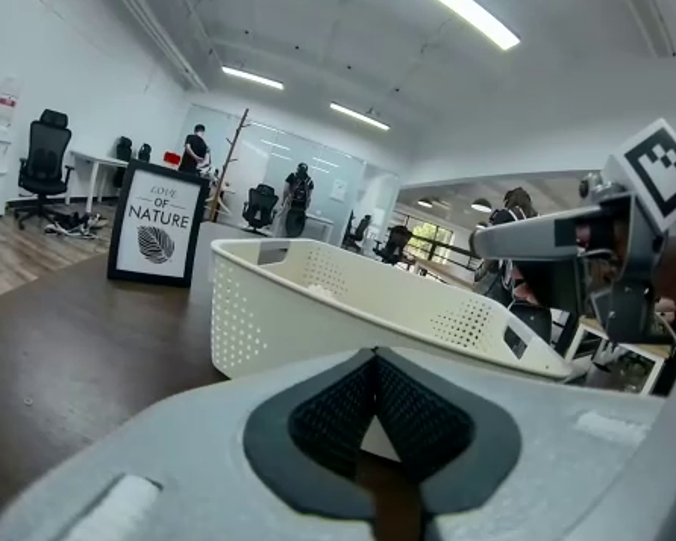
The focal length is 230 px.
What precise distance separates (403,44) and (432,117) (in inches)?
74.84

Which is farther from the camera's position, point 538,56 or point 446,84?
point 446,84

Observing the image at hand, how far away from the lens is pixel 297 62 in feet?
11.321

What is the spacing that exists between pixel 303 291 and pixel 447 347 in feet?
0.379

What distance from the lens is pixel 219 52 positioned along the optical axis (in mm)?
3283

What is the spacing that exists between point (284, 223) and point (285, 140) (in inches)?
89.84

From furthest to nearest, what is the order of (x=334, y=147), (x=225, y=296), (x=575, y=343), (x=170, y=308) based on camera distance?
(x=334, y=147) > (x=575, y=343) > (x=170, y=308) > (x=225, y=296)

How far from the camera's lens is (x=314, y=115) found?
4.412 metres

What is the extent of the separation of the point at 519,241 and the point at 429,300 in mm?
248

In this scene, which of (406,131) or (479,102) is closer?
(479,102)

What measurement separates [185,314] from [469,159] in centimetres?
416.2

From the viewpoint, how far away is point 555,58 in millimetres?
1263

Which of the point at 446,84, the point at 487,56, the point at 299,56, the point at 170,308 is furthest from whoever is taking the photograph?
the point at 299,56

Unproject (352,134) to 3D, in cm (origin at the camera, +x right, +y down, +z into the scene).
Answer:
(25.2, -305.8, 460.1)

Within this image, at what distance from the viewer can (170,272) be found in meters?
0.392

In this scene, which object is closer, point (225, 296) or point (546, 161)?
point (225, 296)

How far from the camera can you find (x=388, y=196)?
500.2 cm

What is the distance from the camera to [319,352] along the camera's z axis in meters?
0.192

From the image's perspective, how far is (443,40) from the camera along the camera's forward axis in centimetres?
194.0

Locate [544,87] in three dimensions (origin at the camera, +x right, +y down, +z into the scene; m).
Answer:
(2.710, -2.406, 1.698)

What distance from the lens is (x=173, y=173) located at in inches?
14.26

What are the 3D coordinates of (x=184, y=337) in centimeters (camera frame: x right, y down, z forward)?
(-20.8, 9.4, 29.0)

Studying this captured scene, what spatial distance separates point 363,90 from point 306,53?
1.333 meters
